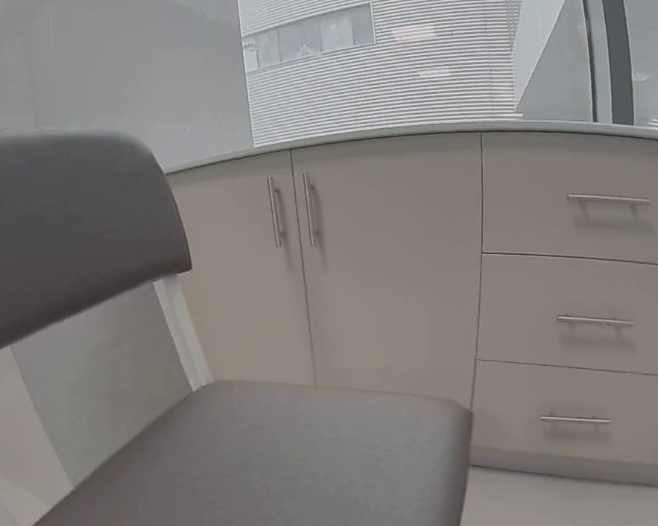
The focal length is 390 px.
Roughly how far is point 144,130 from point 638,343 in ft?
4.055

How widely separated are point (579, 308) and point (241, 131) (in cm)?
118.9

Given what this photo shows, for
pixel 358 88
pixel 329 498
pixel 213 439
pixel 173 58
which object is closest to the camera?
pixel 329 498

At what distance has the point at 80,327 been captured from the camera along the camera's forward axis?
74.9 centimetres

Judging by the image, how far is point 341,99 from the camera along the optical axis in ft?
4.278

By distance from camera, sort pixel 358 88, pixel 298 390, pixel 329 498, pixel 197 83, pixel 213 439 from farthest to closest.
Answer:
pixel 358 88 → pixel 197 83 → pixel 298 390 → pixel 213 439 → pixel 329 498

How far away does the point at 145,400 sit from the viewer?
0.901 m

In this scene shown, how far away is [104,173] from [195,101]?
0.864 metres

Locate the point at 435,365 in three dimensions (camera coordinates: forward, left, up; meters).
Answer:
(0.795, -0.232, -0.213)

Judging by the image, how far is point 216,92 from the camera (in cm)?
124.4

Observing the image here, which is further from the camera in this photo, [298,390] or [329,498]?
[298,390]

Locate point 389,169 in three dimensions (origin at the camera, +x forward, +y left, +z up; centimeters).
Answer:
(74.7, -11.4, 18.0)

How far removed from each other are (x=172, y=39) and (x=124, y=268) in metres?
0.952

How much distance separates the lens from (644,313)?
619mm

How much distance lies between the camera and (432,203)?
2.407ft

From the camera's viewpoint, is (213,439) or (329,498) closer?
(329,498)

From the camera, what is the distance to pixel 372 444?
0.347 metres

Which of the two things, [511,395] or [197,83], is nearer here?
[511,395]

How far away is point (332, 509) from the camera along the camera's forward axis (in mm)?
265

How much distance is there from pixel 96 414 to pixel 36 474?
274 mm

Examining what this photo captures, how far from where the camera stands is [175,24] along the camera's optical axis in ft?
3.483

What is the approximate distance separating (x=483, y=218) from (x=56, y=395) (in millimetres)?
928

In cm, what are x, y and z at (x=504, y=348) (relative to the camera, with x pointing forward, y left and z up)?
(73.5, -35.8, -16.0)
